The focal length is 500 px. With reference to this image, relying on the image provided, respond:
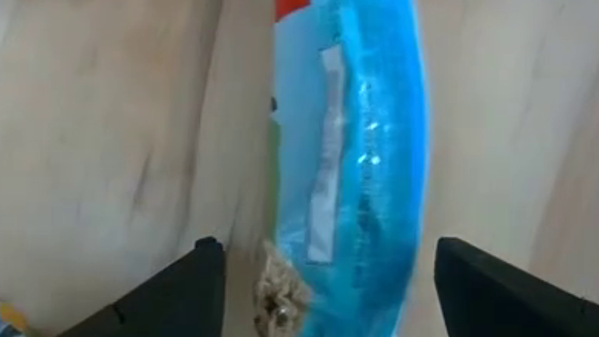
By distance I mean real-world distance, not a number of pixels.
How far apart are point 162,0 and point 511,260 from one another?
0.111 metres

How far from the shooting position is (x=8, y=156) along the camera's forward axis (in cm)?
12.2

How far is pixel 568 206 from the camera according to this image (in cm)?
12.8

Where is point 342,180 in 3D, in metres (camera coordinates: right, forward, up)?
(0.009, 0.101, -0.002)

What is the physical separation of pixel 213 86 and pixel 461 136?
65 mm

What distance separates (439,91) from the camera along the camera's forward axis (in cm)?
13.1

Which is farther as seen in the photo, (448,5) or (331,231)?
(448,5)

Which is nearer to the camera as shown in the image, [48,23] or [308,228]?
[308,228]

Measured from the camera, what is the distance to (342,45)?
0.104 metres

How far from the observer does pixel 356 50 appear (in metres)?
0.105

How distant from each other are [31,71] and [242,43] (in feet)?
0.176

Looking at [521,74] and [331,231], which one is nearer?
[331,231]

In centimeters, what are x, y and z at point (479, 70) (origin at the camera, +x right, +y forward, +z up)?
(4.7, 13.3, 2.6)

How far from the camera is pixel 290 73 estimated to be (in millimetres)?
109

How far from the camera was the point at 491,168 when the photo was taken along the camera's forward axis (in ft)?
0.422

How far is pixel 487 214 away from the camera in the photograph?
4.99 inches

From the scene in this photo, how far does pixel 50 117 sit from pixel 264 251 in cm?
6.4

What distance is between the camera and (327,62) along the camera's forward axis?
10.6 centimetres

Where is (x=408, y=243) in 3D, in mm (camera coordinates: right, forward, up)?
(23, 104, -16)

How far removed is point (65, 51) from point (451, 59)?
10.0 centimetres

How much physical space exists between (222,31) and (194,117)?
0.024 metres
